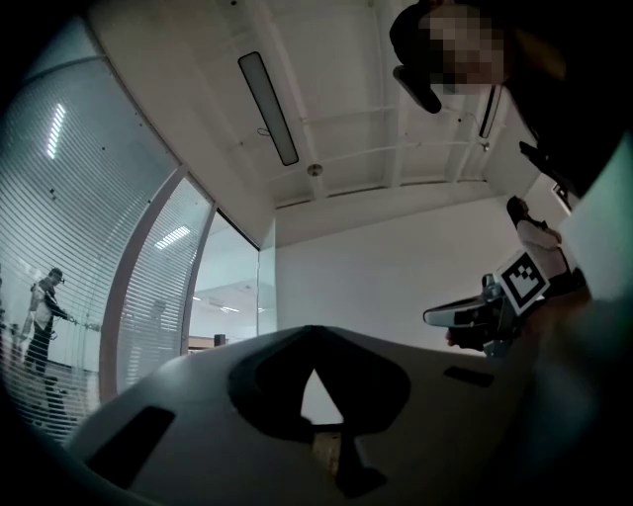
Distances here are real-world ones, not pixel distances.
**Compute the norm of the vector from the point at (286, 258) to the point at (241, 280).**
The real-world distance between the point at (286, 258) and the point at (241, 280) is approximately 0.96 m.

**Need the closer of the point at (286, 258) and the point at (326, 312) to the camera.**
Out of the point at (286, 258) and the point at (326, 312), closest to the camera is the point at (326, 312).

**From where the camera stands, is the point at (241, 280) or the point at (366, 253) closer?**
When the point at (241, 280) and the point at (366, 253) are compared by distance to the camera, the closer is the point at (366, 253).

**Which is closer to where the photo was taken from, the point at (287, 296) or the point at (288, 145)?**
Weighing the point at (287, 296) against the point at (288, 145) for camera distance, the nearer is the point at (288, 145).

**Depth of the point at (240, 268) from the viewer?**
The depth of the point at (240, 268) is 2.57 m.

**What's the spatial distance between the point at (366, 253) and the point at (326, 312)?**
The straight-line distance between the point at (366, 253) and the point at (326, 312) is 0.97 m.

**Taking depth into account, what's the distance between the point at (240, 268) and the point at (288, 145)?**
The straight-line distance between the point at (240, 268) and the point at (288, 145) is 2.16 m.

